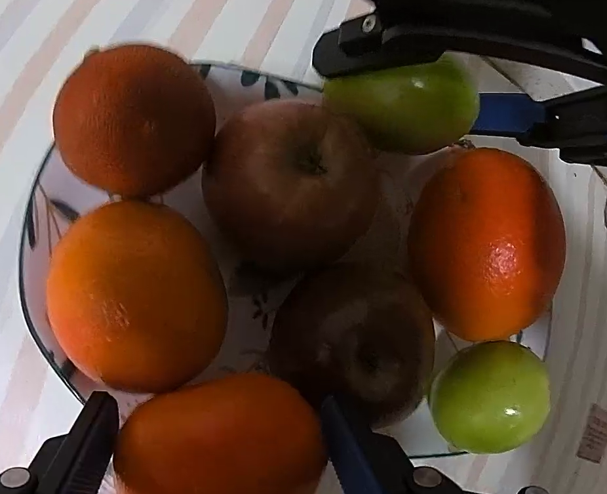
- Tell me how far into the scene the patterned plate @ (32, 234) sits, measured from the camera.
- 122mm
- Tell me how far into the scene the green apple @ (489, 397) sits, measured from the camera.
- 148mm
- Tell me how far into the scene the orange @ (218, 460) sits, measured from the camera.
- 81mm
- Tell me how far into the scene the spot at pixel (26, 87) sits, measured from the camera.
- 151mm
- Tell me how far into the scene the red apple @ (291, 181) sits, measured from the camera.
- 119mm
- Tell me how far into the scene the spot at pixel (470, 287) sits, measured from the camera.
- 147mm
